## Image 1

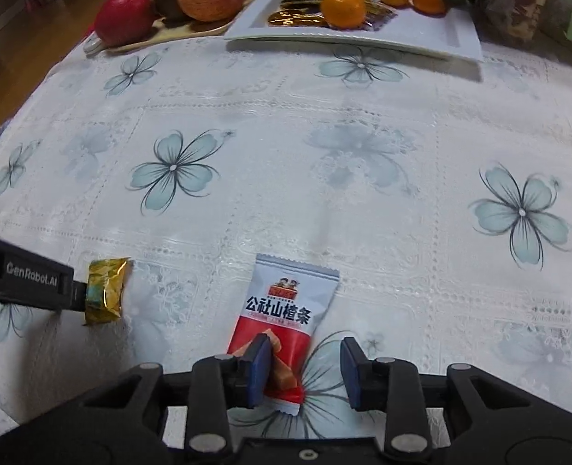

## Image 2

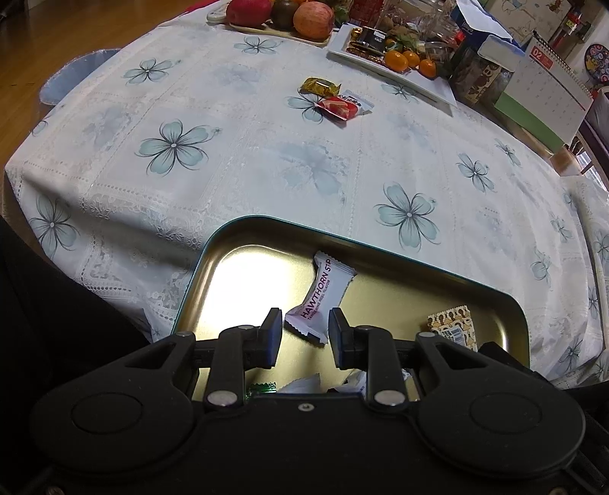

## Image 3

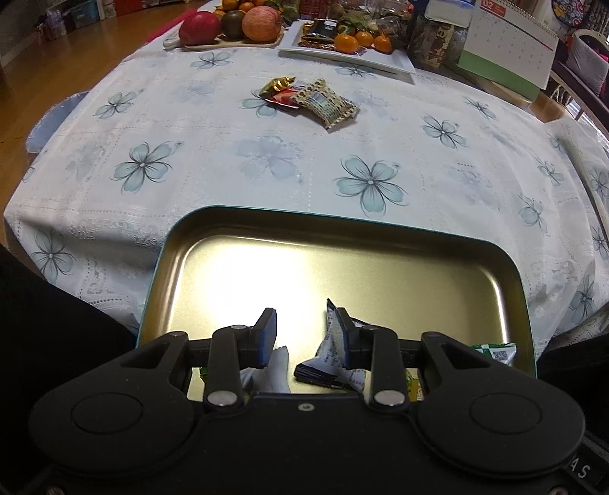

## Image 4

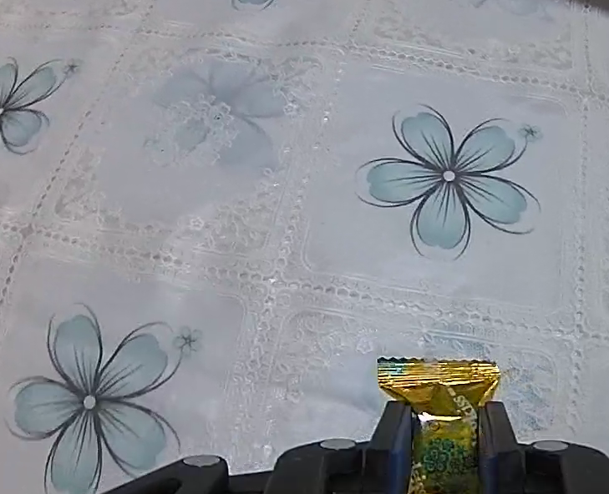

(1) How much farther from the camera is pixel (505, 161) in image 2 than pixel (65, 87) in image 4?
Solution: 9.0 centimeters
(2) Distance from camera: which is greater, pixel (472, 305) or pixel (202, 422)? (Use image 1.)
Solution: pixel (472, 305)
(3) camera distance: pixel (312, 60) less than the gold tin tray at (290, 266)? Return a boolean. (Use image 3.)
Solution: false
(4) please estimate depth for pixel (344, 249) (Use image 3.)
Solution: 23.8 centimeters
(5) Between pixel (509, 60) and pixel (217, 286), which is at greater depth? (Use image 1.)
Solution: pixel (509, 60)
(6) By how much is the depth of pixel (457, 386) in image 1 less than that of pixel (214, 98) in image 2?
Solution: 21.9 centimeters
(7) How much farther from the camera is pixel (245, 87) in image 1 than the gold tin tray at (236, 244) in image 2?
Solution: 6.6 centimeters
